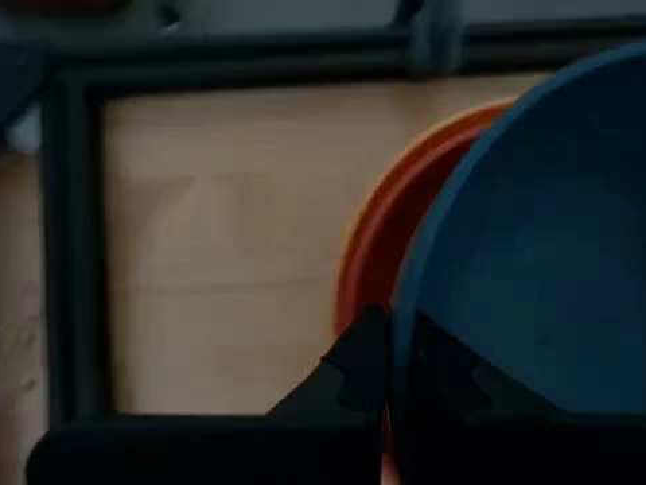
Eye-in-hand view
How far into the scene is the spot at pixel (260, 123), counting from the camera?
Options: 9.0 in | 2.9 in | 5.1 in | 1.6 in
9.0 in
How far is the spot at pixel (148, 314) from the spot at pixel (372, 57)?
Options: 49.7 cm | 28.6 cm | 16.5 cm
16.5 cm
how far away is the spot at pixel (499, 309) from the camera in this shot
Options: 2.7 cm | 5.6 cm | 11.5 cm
11.5 cm
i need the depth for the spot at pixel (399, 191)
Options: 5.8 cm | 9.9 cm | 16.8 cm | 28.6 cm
16.8 cm
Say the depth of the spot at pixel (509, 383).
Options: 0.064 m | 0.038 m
0.064 m
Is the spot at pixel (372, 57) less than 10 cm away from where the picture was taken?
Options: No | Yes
No
